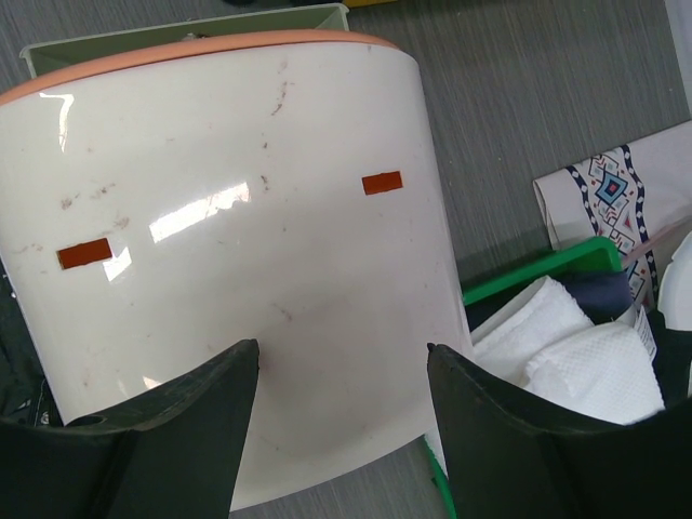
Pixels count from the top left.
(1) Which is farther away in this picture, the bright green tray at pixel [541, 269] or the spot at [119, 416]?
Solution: the bright green tray at pixel [541, 269]
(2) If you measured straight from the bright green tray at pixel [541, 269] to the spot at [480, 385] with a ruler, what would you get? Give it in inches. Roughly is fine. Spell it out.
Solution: twelve inches
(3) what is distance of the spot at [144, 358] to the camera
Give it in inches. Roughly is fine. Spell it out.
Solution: six inches
